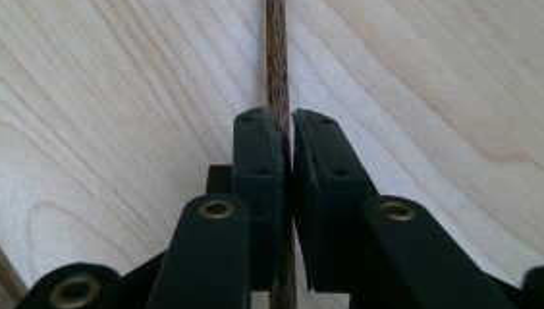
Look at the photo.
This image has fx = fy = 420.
Determine whether pixel (x=78, y=259) or the thin dark wooden chopstick near (x=274, y=16) is closer to the camera.
Pixel (x=78, y=259) is closer.

Distance of pixel (x=375, y=31) from camera < 10 centimeters?
No

Tell me the distance between the thin dark wooden chopstick near (x=274, y=16) and pixel (x=14, y=2).
My estimate is 8.4 centimeters.

How far away does pixel (x=263, y=143) sit from the point where this was shot?
It's roughly 8.9 centimeters from the lens.

Is pixel (x=299, y=180) at less than 20 centimeters from the camera?
Yes

